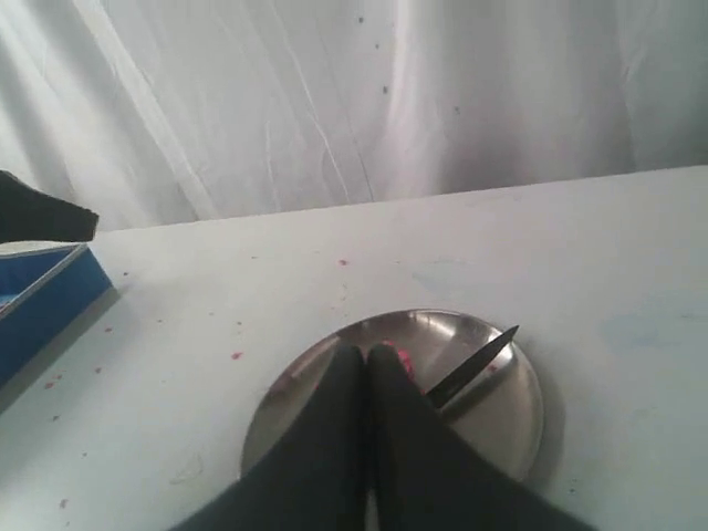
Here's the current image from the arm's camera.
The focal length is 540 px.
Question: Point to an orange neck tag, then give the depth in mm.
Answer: I don't see any orange neck tag in this image.

